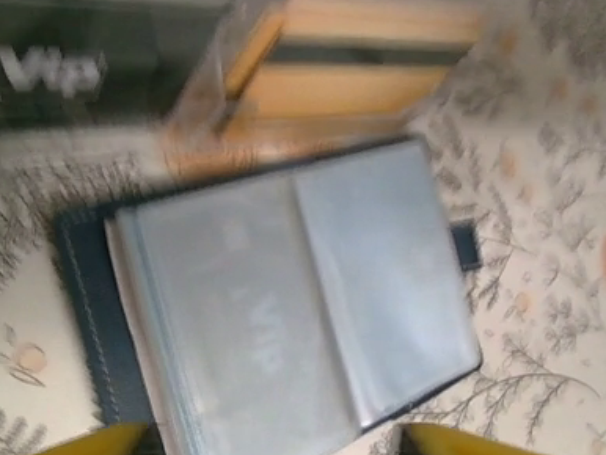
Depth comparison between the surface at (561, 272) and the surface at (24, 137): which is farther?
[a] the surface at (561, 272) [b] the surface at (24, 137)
[a]
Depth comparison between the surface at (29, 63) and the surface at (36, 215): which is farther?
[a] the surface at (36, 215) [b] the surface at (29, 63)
[a]
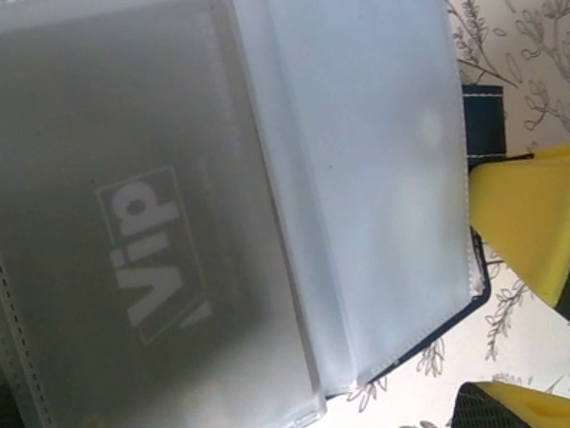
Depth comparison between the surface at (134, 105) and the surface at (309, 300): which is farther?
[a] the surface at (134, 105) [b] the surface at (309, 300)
[b]
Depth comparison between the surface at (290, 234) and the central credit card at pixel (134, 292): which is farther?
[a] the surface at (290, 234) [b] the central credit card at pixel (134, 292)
[a]
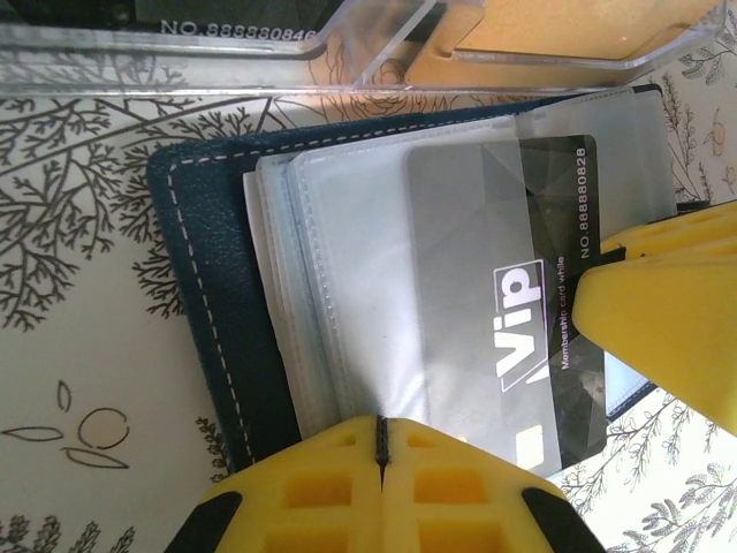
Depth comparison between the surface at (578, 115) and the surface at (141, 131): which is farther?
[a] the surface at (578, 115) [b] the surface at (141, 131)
[a]
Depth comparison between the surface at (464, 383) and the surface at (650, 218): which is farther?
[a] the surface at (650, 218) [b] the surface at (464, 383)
[a]
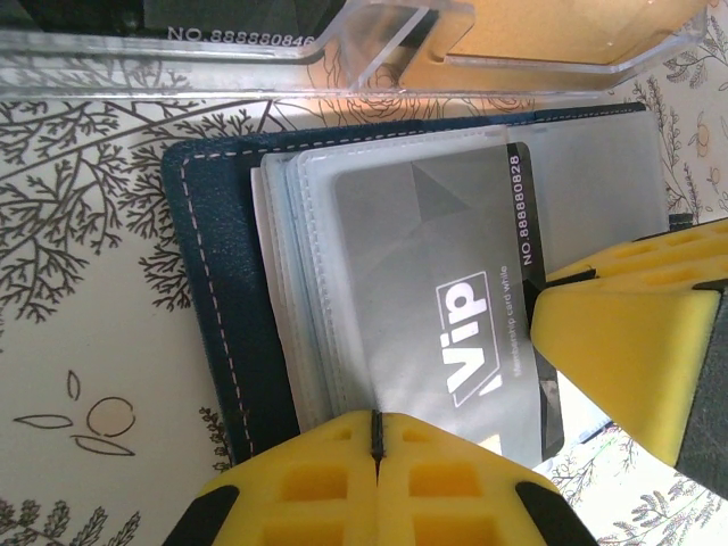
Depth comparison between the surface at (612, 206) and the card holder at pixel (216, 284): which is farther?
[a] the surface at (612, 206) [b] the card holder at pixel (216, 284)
[a]
